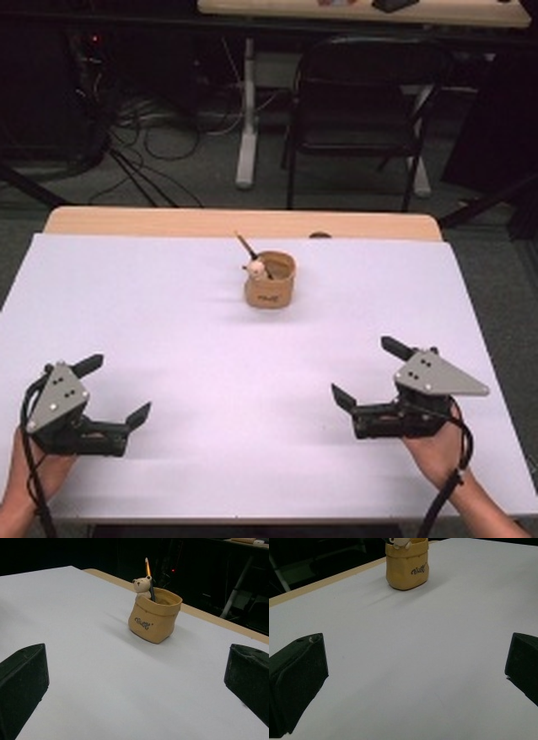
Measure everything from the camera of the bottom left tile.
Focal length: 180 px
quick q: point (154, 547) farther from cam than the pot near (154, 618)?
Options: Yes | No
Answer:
Yes
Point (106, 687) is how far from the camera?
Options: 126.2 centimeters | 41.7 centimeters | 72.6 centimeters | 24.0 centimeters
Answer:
24.0 centimeters
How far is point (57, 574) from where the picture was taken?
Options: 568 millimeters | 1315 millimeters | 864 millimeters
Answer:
568 millimeters
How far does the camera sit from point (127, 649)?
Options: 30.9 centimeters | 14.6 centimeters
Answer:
30.9 centimeters
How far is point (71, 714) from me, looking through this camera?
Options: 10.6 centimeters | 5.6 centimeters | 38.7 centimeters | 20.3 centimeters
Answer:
20.3 centimeters
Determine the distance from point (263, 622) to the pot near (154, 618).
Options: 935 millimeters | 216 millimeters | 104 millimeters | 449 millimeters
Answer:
935 millimeters
